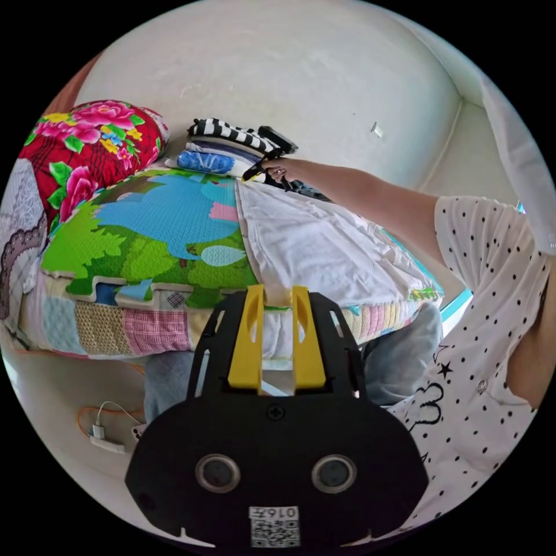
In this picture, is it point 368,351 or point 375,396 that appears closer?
point 375,396

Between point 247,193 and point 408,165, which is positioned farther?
point 408,165

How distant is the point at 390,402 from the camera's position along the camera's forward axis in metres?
0.401

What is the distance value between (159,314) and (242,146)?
0.810 meters

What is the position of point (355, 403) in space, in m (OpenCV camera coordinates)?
(0.027, 0.044, 0.046)

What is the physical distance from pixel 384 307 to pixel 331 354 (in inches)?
15.68

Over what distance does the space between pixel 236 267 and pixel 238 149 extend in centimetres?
72.6

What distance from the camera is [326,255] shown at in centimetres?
37.7

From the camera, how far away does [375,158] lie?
116.5 centimetres

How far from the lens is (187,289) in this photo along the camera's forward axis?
191 mm

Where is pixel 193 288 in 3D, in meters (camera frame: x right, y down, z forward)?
(-0.113, 0.007, 0.191)

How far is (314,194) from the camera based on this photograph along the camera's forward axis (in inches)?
35.39

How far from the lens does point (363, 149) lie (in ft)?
3.528

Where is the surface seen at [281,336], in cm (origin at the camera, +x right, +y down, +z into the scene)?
(-0.1, 8.4, 24.8)

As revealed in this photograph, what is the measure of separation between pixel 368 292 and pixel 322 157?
1.285m

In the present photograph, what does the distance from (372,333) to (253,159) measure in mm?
895

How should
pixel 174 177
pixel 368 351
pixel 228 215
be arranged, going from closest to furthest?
pixel 228 215 < pixel 174 177 < pixel 368 351

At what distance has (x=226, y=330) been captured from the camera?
0.082 m

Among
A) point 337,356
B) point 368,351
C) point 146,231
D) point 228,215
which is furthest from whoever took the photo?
point 368,351

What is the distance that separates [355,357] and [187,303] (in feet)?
0.595

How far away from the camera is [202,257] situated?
0.229 meters

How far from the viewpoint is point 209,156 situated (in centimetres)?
56.2
